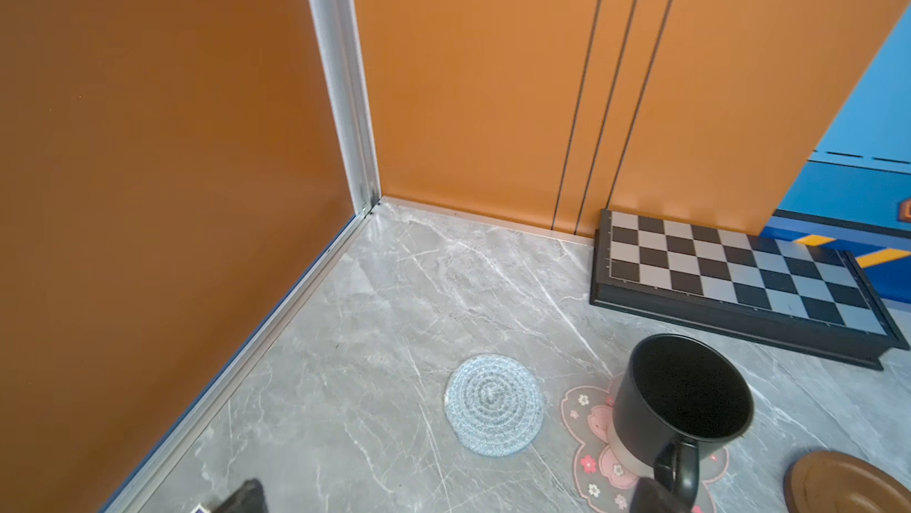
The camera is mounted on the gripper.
How wide is the pale blue-grey round coaster where the fingers would close on it?
A: 0.105 m
B: 0.054 m
A: 0.105 m
distance camera the pale blue-grey round coaster
A: 0.186 m
B: 1.717 m
C: 0.819 m
D: 0.390 m
D: 0.390 m
